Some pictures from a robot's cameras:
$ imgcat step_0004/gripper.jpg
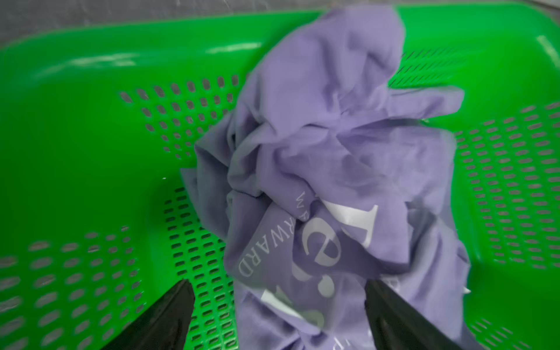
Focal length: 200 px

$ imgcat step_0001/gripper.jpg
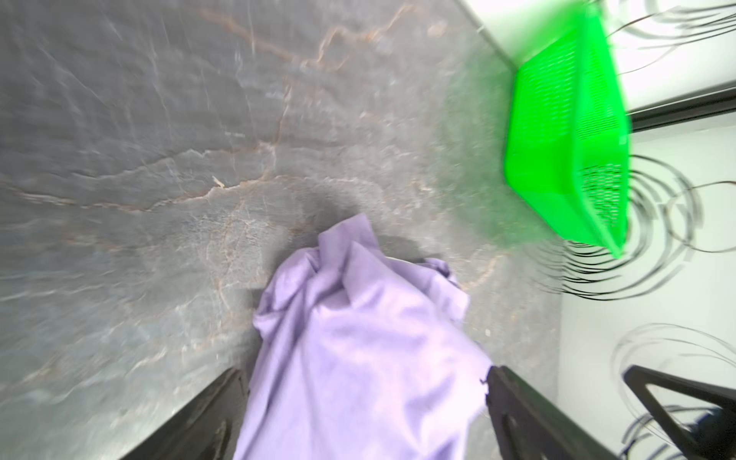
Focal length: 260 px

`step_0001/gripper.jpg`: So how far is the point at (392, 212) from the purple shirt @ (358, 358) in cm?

My estimate is 12.5 centimetres.

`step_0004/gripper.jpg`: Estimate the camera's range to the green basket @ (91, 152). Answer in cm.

9.8 centimetres, roughly.

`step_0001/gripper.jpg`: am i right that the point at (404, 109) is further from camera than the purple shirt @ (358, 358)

yes

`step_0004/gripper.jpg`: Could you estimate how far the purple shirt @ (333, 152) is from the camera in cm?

Around 13.3 centimetres.

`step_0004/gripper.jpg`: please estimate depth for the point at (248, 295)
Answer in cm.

It's 13.2 centimetres away.

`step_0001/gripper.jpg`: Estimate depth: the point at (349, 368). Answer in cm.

The point at (349, 368) sits about 17.3 centimetres away.

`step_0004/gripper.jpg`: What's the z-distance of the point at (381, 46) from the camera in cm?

It's about 9.5 centimetres away.

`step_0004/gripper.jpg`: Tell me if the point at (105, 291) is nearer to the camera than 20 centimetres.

yes

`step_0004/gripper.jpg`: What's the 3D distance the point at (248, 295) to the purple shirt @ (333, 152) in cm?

Roughly 10.7 centimetres.

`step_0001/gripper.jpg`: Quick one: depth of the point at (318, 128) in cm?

The point at (318, 128) sits about 19.8 centimetres away.

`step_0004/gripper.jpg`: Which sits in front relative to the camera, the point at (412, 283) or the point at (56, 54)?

The point at (56, 54) is closer to the camera.

